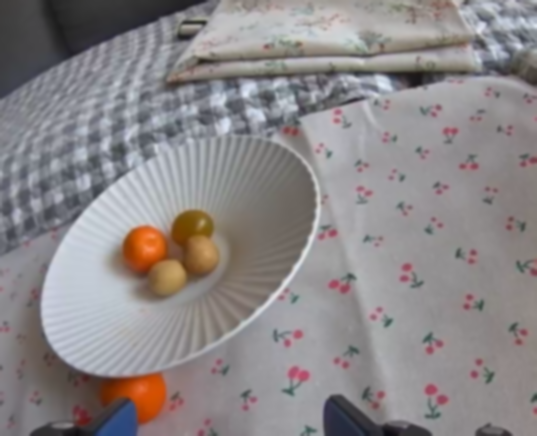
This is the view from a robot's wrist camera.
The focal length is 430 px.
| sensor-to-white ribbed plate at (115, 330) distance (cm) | 26.5 |
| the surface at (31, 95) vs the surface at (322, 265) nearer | surface at (322, 265) |
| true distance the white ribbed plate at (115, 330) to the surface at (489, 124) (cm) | 31.2 |
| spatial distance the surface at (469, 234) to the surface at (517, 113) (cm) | 12.2 |
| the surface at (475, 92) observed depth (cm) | 32.1 |
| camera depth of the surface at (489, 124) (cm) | 29.5 |
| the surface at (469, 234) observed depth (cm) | 25.0 |
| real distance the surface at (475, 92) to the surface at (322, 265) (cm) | 20.2 |
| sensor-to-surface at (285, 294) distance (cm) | 27.0 |
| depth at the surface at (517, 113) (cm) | 28.7 |
